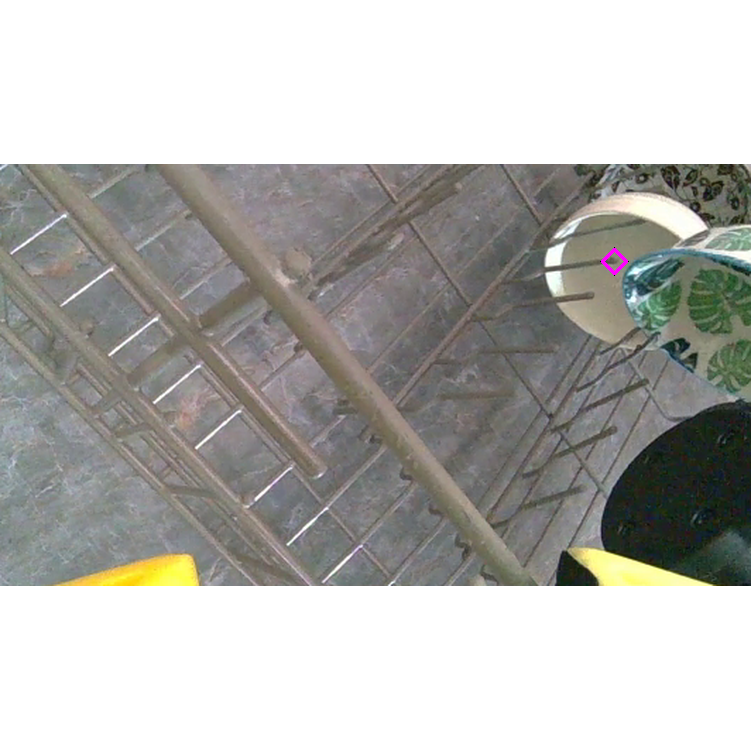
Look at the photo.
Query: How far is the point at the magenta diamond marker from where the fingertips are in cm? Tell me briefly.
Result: 35.9 cm away.
